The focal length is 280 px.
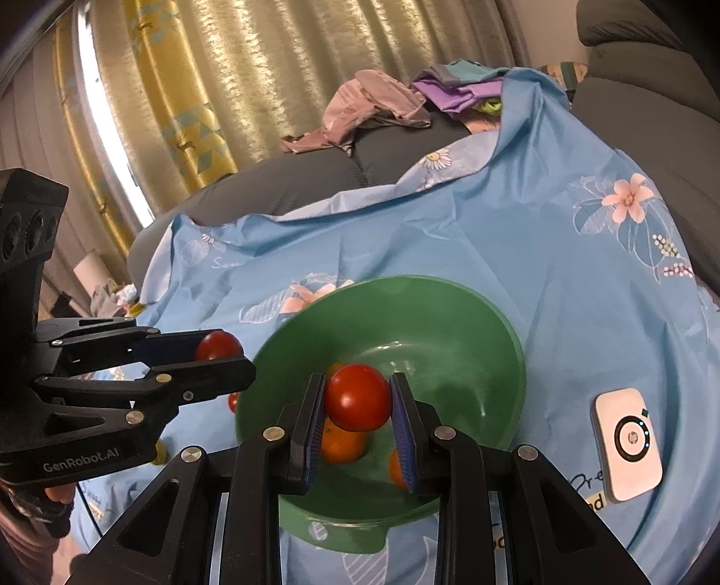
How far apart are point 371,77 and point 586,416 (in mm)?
701

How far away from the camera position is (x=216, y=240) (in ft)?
2.04

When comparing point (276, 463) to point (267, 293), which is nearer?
point (276, 463)

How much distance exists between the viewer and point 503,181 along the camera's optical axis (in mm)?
479

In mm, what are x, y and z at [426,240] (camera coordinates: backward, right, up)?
(-435, 107, 83)

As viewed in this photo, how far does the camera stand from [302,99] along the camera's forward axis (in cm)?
83.9

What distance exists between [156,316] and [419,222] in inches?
24.04

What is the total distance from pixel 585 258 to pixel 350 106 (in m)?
0.55

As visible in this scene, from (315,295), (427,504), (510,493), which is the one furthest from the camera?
(315,295)

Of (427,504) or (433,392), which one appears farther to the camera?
(433,392)

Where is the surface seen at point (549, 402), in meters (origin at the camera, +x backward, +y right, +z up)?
(-0.182, 0.160, -0.090)

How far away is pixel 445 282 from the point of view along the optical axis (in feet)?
0.73

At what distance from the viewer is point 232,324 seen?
1.262ft

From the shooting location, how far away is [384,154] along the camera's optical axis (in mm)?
570

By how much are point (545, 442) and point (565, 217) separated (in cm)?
40.1

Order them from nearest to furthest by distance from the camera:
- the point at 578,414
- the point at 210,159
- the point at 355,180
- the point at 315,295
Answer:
1. the point at 578,414
2. the point at 315,295
3. the point at 355,180
4. the point at 210,159

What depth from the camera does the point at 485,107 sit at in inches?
18.18

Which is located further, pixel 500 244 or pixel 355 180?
pixel 355 180

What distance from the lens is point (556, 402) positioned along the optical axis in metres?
0.18

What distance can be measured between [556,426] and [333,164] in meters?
0.63

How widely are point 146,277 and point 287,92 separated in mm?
802

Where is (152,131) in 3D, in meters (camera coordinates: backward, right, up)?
(-0.776, -0.856, 0.689)

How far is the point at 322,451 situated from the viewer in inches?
7.20
